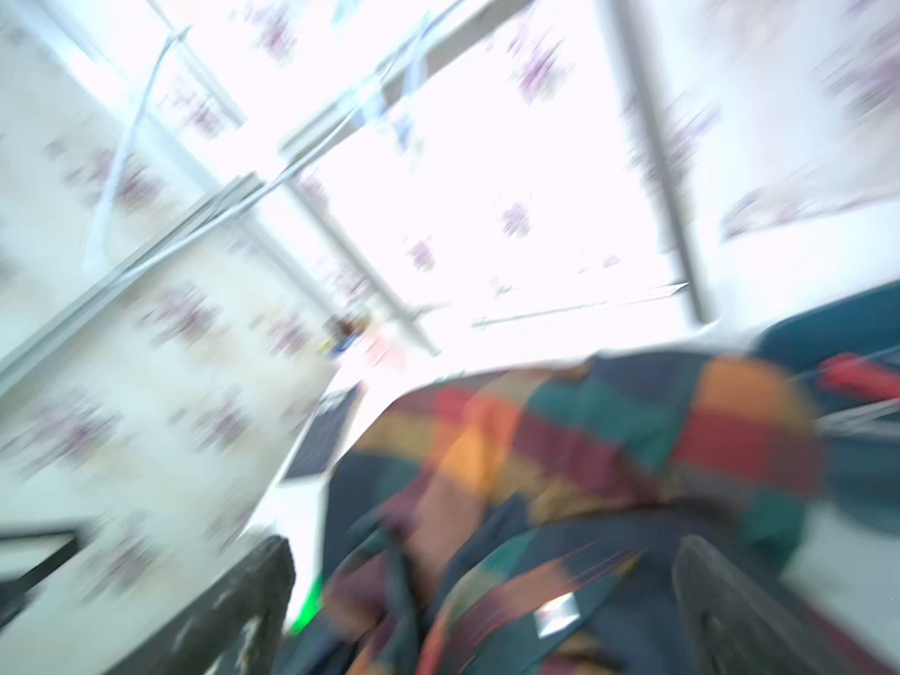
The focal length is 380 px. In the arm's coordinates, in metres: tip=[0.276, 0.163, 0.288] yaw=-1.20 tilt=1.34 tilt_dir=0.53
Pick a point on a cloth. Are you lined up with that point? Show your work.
Cloth: at (522, 487)
Spot straight below the gripper: below the picture
Offset right in the picture ~ -0.053 m
Offset up in the picture ~ 0.095 m
Picture right, in the arm's axes = (cos(yaw), sin(yaw)) = (cos(-1.20), sin(-1.20)) = (0.362, -0.932)
Picture up, in the arm's axes = (-sin(yaw), cos(yaw)) = (0.932, 0.362)
Move = offset right * picture right + offset up * picture up = -0.053 * (0.362, -0.932) + 0.095 * (0.932, 0.362) = (0.069, 0.084) m
Goal = tip + move = (0.276, 0.163) + (0.069, 0.084) = (0.345, 0.247) m
Length of the move = sqrt(0.069**2 + 0.084**2) = 0.109 m
Lined up (within 0.02 m)? 0.109 >= 0.02, so no
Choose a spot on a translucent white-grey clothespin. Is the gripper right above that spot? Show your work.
Translucent white-grey clothespin: at (853, 423)
Spot straight below the gripper: below the picture
Offset right in the picture ~ 0.169 m
Offset up in the picture ~ 0.150 m
Picture right, in the arm's axes = (cos(yaw), sin(yaw)) = (cos(-1.20), sin(-1.20)) = (0.362, -0.932)
Picture up, in the arm's axes = (-sin(yaw), cos(yaw)) = (0.932, 0.362)
Move = offset right * picture right + offset up * picture up = 0.169 * (0.362, -0.932) + 0.150 * (0.932, 0.362) = (0.201, -0.103) m
Goal = tip + move = (0.276, 0.163) + (0.201, -0.103) = (0.477, 0.060) m
Length of the move = sqrt(0.201**2 + (-0.103)**2) = 0.226 m
Lined up (within 0.02 m)? 0.226 >= 0.02, so no
